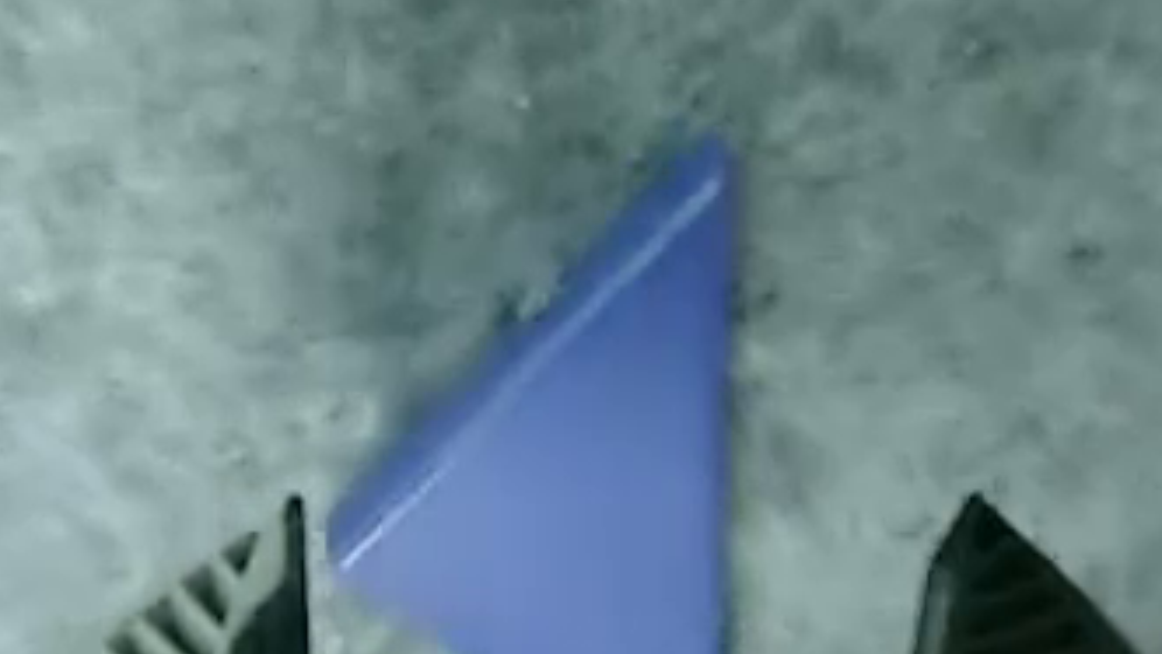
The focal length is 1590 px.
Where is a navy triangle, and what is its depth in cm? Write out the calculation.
Location: (582, 494)
Edge pixels: (367, 471), (730, 483)
Size in pixels = √((730 - 367)² + (483 - 471)²) = 363 px
Physical size ≈ 3.2 cm
Distance = focal length × physical size / size in pixels = 1590 × 3.2 / 363 = 14.0 cm
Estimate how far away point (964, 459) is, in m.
0.14
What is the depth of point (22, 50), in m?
0.12
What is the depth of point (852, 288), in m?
0.14
